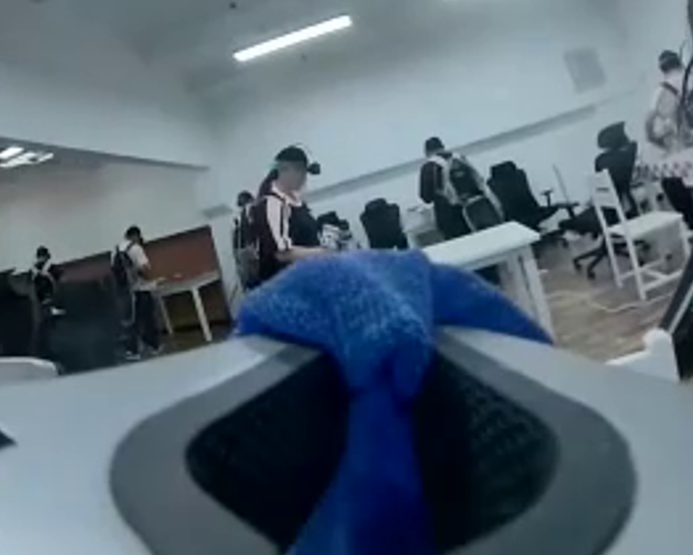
How much distance separates the camera from pixel (601, 30)? In m, please. Answer in a sentence.
I'd say 3.87 metres.
How much distance separates the camera from pixel (614, 96)? In m, please. Answer in a sentence.
I'd say 4.07 metres.
How much distance separates the camera from pixel (25, 146)? In m, please. Answer in a sentence.
I'd say 2.60 metres.
How much distance separates the camera from pixel (596, 273)? In m, please. Answer in a sentence.
I'd say 2.98 metres.
